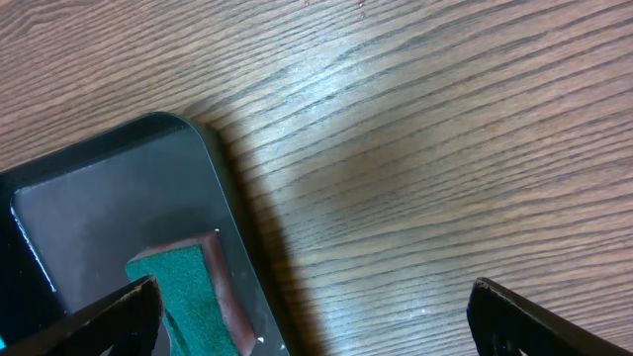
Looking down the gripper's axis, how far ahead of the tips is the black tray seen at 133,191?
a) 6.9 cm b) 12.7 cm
b

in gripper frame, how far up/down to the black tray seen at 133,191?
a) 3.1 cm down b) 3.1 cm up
a

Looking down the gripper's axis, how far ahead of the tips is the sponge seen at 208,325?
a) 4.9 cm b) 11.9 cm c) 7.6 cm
c

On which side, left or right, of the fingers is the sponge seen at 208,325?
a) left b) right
a

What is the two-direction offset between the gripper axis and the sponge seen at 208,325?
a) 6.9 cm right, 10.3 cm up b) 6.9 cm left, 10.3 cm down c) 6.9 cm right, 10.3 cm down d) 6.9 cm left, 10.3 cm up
b

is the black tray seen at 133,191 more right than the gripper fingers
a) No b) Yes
a

